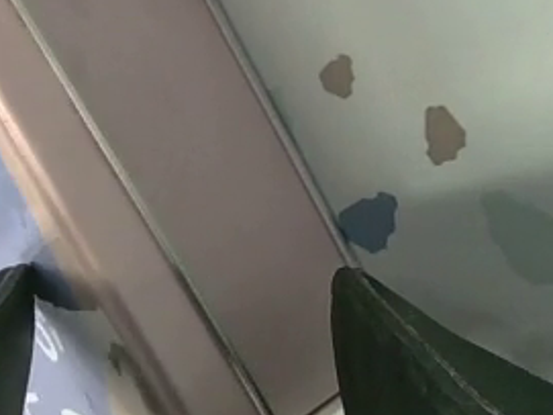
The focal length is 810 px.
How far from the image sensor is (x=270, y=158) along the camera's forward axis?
0.167 meters

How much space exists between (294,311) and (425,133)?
0.044 m

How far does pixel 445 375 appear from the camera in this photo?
0.096 meters

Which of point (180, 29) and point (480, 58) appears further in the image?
point (180, 29)

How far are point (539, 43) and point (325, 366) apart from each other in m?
0.075

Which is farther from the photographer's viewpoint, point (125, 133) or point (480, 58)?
point (125, 133)

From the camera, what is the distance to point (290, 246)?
16.4 centimetres

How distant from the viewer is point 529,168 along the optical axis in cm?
12.9

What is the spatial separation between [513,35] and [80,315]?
83 millimetres

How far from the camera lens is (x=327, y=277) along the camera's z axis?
0.167 meters

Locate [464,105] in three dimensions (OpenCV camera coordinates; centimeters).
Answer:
(3.0, -1.7, 13.3)

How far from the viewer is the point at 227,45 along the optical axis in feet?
0.552

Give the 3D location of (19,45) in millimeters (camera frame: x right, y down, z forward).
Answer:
(-43, -27, 130)

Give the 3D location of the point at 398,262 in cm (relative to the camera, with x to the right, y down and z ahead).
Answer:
(2.4, 1.1, 16.2)

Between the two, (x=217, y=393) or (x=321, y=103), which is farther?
(x=321, y=103)

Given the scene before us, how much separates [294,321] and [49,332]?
48mm

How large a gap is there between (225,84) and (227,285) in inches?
1.64

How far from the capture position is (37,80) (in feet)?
0.428

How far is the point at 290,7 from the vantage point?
0.507ft

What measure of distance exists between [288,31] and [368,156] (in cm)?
2.9

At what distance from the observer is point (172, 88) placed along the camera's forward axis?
0.158 meters
